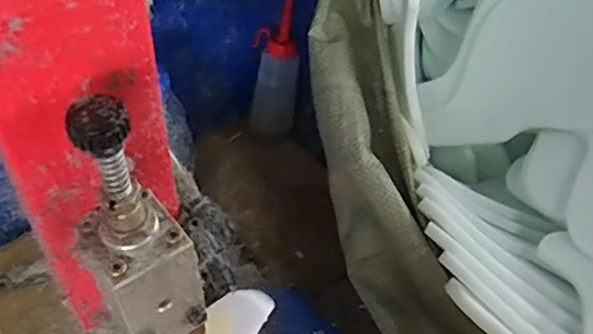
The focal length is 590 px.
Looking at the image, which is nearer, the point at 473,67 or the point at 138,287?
the point at 138,287

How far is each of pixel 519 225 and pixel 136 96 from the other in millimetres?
369

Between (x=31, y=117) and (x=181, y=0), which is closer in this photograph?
(x=31, y=117)

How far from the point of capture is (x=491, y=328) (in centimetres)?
36.3

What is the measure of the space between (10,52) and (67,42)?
0.058 ft

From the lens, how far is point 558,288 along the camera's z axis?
1.406 ft

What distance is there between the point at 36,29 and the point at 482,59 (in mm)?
422

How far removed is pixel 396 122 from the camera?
1.542 feet

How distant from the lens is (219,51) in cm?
65.3

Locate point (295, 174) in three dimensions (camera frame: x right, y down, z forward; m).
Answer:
(-0.003, 0.009, 0.666)

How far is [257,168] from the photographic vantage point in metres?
0.669

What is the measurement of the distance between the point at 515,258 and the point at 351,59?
0.626ft

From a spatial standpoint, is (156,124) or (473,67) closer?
(156,124)

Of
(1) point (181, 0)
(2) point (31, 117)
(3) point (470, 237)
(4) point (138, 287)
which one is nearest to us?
(2) point (31, 117)

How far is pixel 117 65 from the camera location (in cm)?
19.1

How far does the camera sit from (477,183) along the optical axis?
2.013 ft

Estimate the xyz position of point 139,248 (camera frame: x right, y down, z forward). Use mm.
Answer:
(-58, 30, 213)

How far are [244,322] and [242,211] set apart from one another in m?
0.307

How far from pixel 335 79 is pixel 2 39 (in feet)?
1.081

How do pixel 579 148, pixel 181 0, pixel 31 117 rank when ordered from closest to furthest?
1. pixel 31 117
2. pixel 579 148
3. pixel 181 0

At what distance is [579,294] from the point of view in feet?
1.384

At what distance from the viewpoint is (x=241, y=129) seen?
701 millimetres

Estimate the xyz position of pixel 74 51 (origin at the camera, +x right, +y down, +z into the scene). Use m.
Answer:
(-0.068, -0.035, 0.177)
